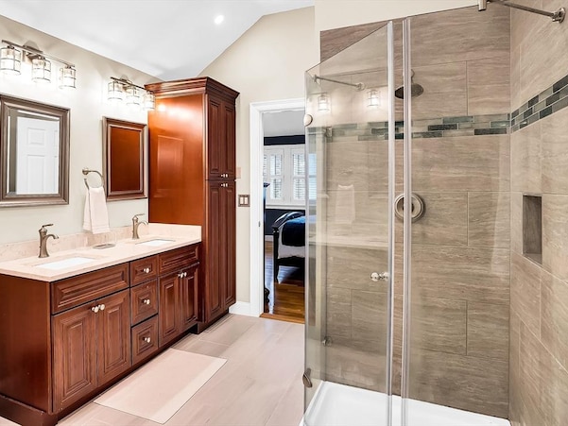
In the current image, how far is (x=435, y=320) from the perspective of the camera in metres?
1.97

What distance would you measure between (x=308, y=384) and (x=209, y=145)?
2118 mm

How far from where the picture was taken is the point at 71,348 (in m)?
1.99

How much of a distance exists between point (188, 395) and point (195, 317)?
952mm

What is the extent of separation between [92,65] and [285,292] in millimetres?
3064

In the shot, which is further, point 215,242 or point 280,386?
point 215,242

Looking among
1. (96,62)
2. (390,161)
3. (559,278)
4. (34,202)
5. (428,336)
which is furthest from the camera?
(96,62)

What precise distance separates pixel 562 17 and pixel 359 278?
139 cm

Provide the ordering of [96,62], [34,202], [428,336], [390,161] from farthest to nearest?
[96,62], [34,202], [428,336], [390,161]

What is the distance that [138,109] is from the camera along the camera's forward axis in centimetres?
317

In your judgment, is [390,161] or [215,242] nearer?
[390,161]

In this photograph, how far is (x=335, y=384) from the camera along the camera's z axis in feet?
6.65

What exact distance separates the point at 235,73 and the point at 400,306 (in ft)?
9.25

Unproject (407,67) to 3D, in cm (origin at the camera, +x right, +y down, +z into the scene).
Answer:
(64, -75, 182)

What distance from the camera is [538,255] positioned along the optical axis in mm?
1563

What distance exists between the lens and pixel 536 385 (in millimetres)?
1479

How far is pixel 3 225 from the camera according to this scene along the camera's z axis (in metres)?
2.19

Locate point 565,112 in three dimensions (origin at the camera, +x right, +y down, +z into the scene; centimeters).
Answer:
(97, -35, 121)

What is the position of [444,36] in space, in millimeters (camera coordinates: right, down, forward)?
(869, -956, 1908)

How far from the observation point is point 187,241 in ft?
10.0

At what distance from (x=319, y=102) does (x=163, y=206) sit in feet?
6.32

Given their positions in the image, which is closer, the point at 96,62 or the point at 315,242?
the point at 315,242

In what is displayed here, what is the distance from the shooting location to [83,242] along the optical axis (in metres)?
2.72
